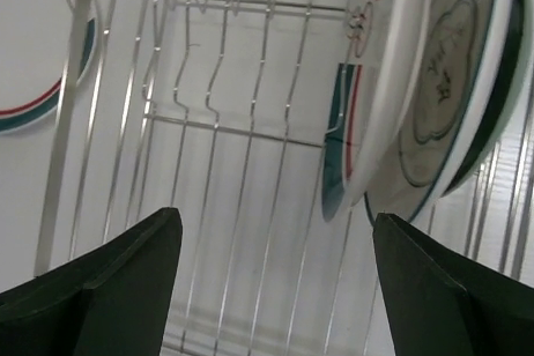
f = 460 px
the depth move for the plate located at (x=395, y=47) to reach the rack located at (x=200, y=117), relative to the camera, is farther
In image coordinates, the rack located at (x=200, y=117) lies on the following side of the gripper: left.
The rack located at (x=200, y=117), as compared with the plate located at (x=395, y=47), is found further to the left in the image.
